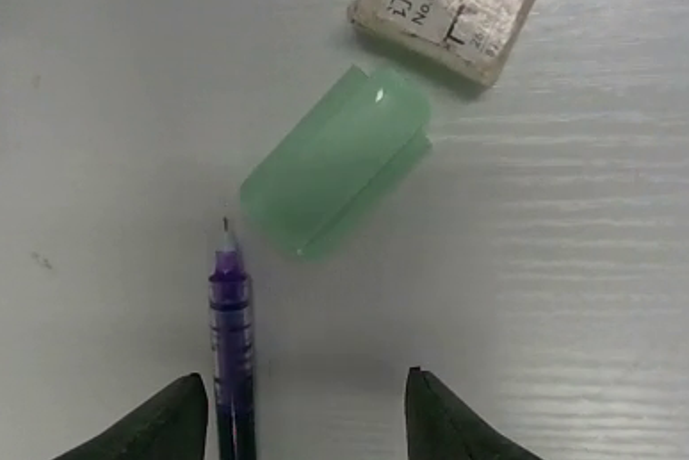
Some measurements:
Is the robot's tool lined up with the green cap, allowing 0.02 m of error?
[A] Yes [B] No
[B] No
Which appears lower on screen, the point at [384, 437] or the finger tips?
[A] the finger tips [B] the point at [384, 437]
[B] the point at [384, 437]
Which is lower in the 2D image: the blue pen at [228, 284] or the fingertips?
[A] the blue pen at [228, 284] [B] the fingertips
[B] the fingertips
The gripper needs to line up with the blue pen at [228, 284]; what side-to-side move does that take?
0.018 m to the left.
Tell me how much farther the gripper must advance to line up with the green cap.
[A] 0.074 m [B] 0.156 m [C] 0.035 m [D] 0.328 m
[C] 0.035 m
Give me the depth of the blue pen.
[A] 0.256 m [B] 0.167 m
[B] 0.167 m
